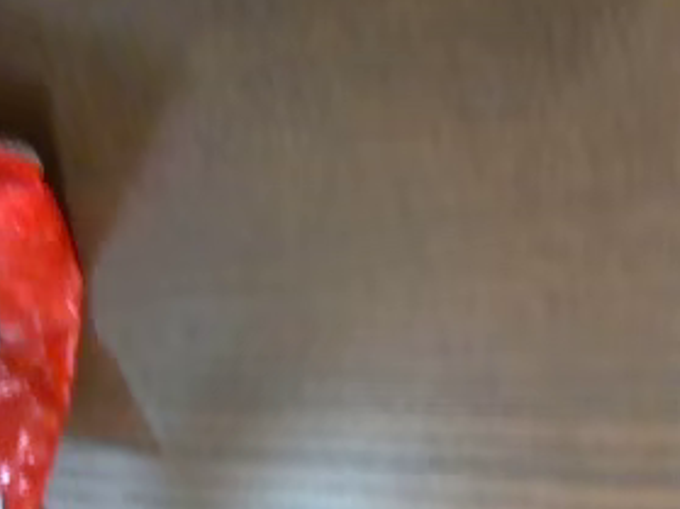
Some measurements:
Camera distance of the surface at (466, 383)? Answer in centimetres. 21.3 cm
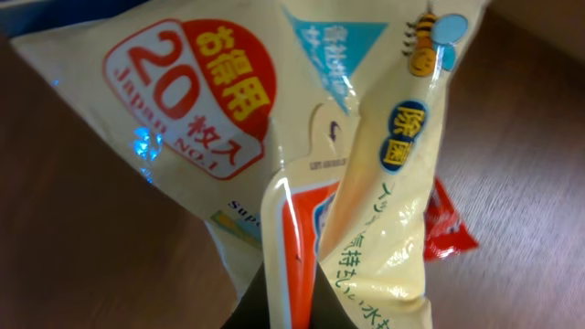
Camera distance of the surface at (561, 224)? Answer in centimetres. 32.1 cm
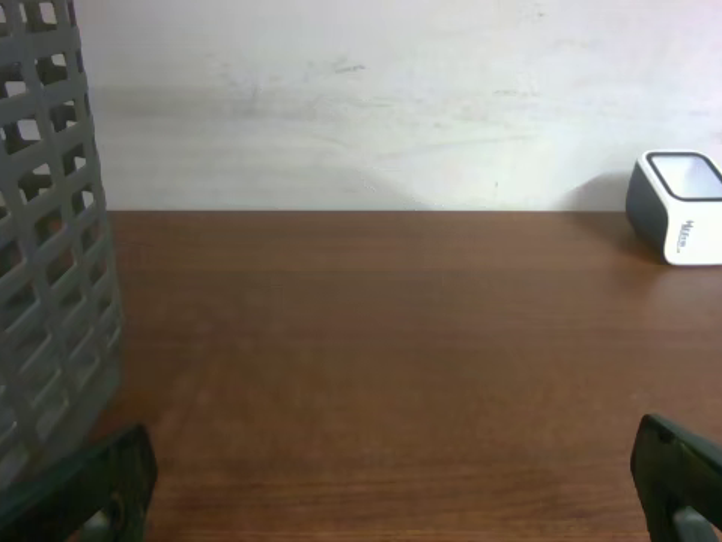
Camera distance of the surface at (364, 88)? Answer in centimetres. 57.5 cm
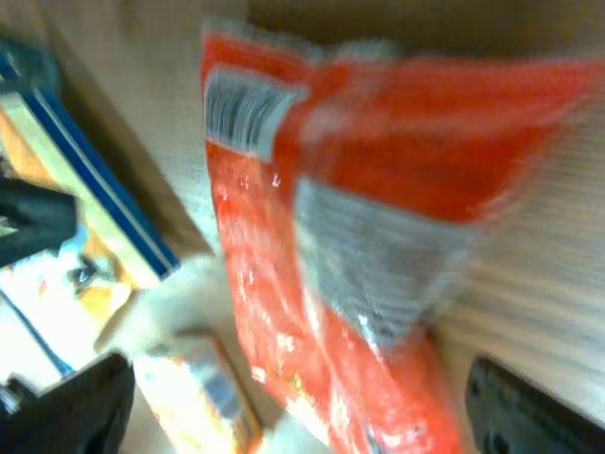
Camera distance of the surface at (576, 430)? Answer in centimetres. 6.1 cm
